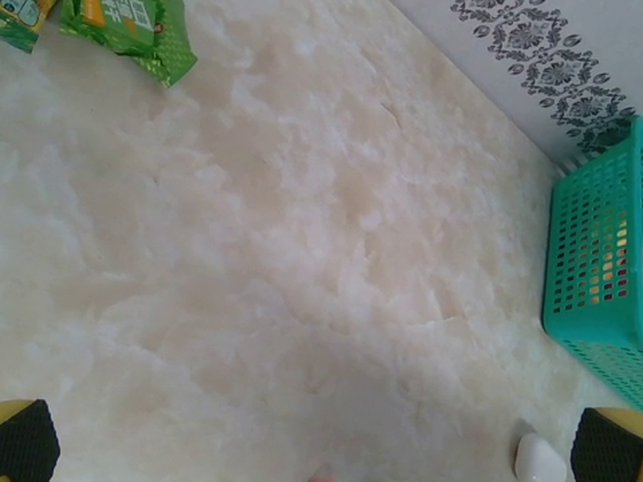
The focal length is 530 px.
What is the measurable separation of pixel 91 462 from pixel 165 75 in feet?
0.68

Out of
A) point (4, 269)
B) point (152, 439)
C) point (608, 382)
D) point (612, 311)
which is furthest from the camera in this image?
point (608, 382)

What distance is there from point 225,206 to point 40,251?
10.7 centimetres

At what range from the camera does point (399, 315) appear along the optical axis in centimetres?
39.6

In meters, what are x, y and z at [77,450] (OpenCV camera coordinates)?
(-0.111, 0.095, 0.234)

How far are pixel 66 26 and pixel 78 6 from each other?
0.01m

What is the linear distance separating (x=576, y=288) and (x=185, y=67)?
41.0cm

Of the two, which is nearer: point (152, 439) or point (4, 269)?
point (4, 269)

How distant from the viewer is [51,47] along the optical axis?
0.27m

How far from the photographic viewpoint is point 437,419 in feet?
1.31

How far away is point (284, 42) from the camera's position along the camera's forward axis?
37.9cm

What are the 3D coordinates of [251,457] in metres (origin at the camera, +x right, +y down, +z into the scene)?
(-0.039, 0.120, 0.291)

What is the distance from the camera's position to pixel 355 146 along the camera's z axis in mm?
405

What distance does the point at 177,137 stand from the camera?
0.30m

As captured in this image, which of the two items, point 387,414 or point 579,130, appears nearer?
point 387,414

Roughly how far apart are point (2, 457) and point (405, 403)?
1.085 feet

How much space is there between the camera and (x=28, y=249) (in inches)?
9.40

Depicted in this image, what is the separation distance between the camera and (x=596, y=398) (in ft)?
1.90

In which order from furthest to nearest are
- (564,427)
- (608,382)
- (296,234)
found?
(608,382) → (564,427) → (296,234)

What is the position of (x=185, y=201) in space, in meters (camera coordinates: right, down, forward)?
(-0.077, -0.022, 0.298)

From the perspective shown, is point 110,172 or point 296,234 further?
point 296,234

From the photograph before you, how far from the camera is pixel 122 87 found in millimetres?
287

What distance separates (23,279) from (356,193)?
0.765ft
